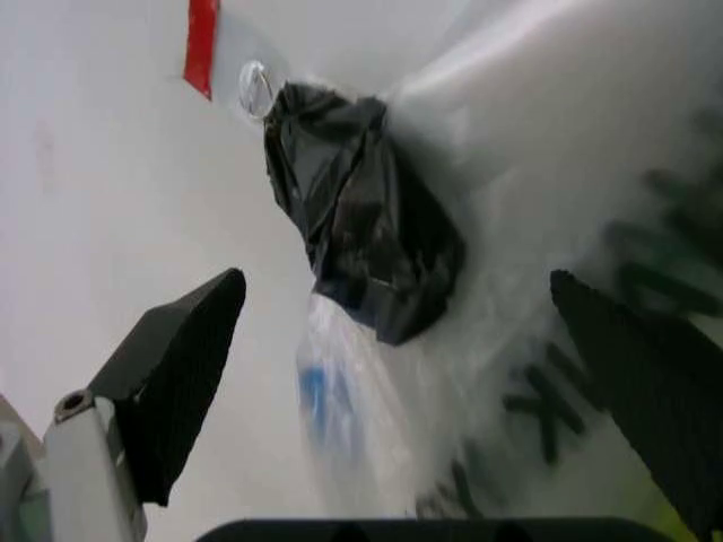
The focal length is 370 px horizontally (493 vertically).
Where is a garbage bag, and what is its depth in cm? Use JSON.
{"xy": [385, 248], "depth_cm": 16.1}
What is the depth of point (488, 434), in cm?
16.8
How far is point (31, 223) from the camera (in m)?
0.43
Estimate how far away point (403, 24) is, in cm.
17.0
